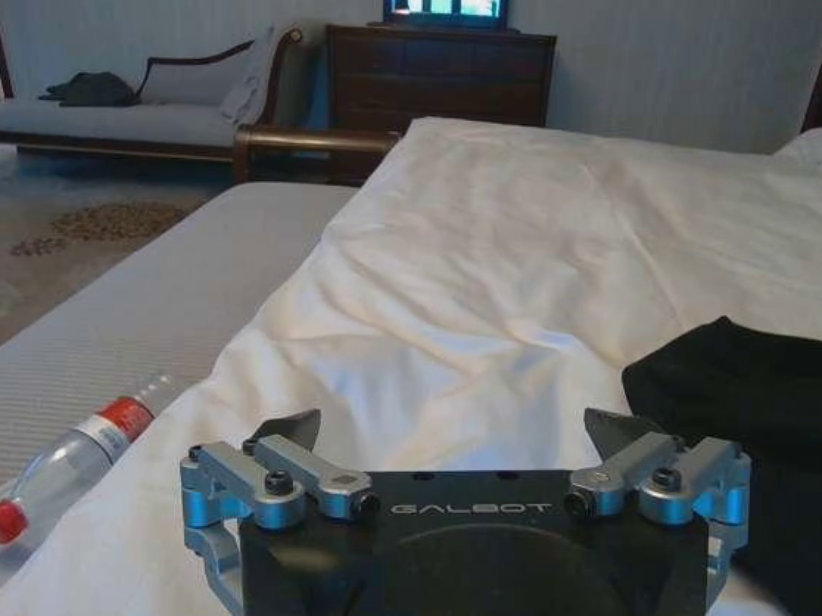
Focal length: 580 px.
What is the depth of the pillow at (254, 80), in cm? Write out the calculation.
True span ~ 45.3 cm
Opposite edges: (234, 121), (274, 40)
Apparent span = sqrt((274 - 234)**2 + (121 - 40)**2) = 90 px
Distance from the camera = focal length * true span / apparent span = 580 * 45.3 / 90 = 291.9 cm
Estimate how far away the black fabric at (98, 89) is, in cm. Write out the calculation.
True span ~ 46.4 cm
Opposite edges: (47, 89), (131, 89)
Apparent span = 131 - 47 = 84 px
Distance from the camera = focal length * true span / apparent span = 580 * 46.4 / 84 = 320.4 cm
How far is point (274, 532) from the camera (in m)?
0.13
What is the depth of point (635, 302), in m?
0.59
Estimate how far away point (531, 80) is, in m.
2.91
